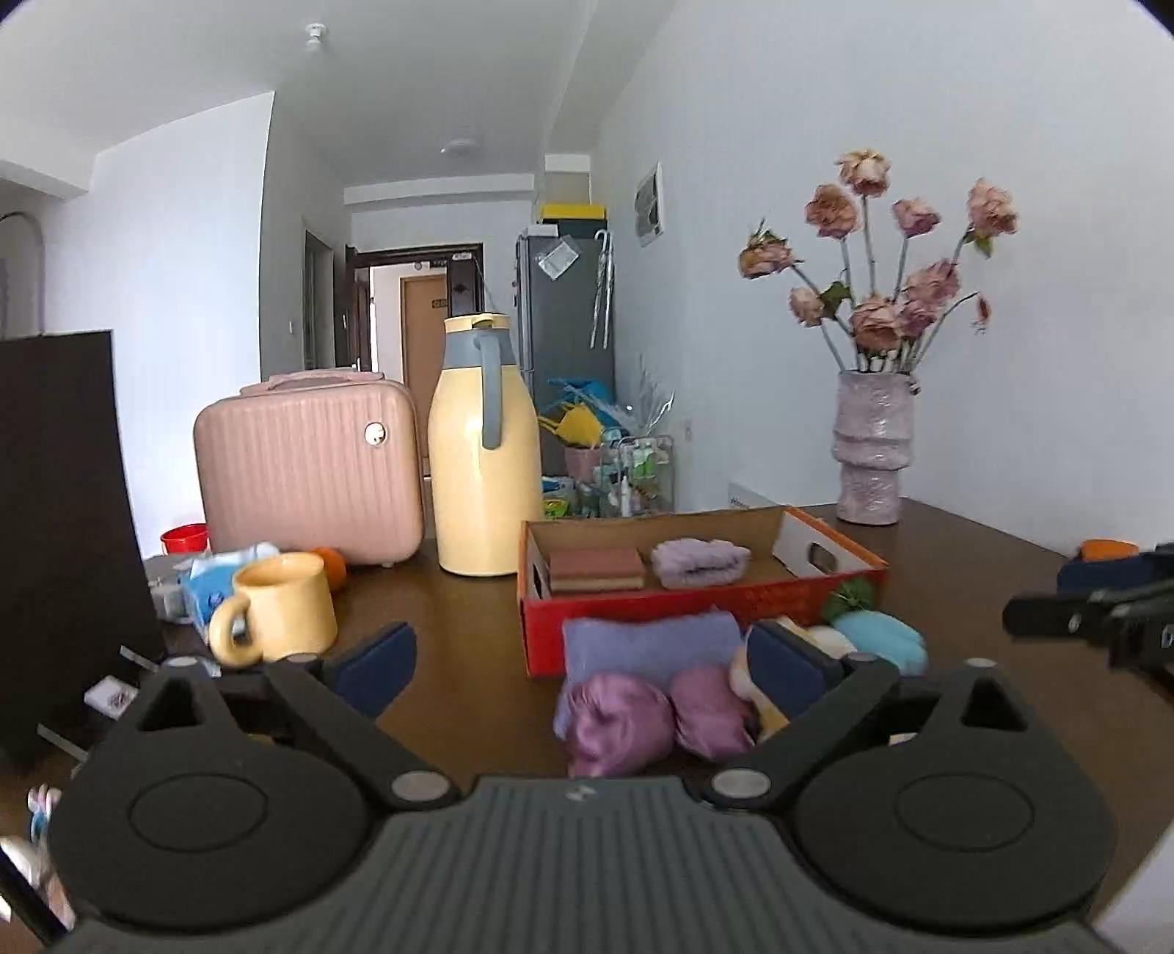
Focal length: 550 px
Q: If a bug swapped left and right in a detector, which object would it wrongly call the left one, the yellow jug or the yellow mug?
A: The yellow jug.
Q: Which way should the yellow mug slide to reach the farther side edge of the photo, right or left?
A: Right.
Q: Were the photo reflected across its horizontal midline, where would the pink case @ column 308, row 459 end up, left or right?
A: Left.
